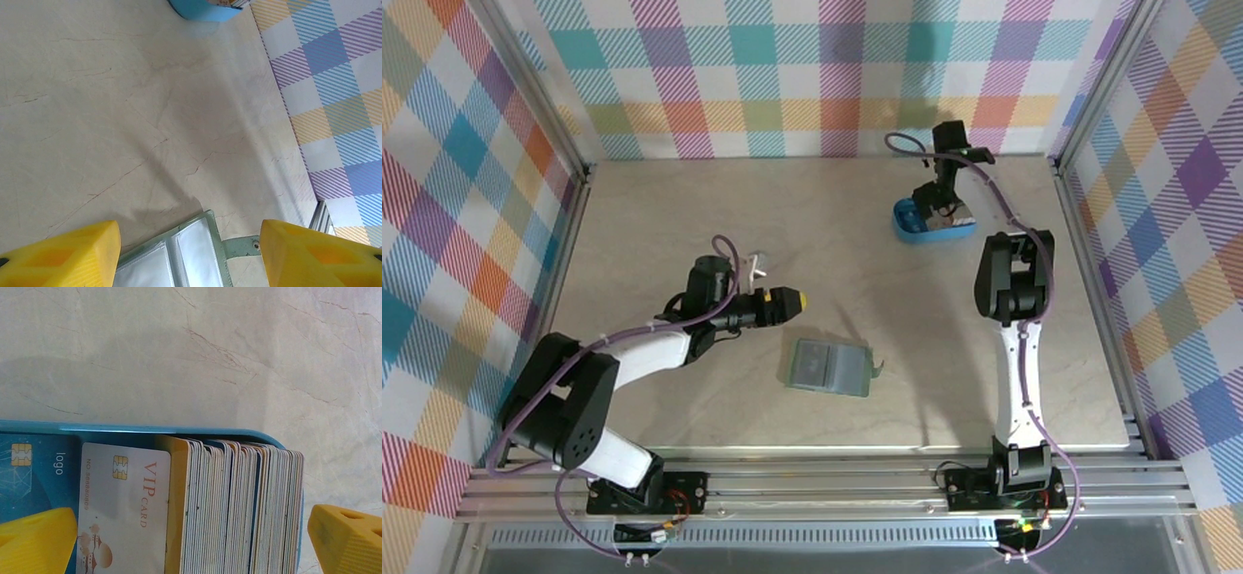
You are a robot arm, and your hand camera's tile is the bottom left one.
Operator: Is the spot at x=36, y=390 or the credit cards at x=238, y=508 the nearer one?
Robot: Pretty sure it's the credit cards at x=238, y=508.
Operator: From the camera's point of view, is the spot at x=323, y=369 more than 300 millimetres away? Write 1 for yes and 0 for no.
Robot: 0
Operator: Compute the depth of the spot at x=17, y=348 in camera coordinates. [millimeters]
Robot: I'd say 119 millimetres.
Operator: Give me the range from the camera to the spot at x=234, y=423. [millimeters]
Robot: 154 millimetres or so.
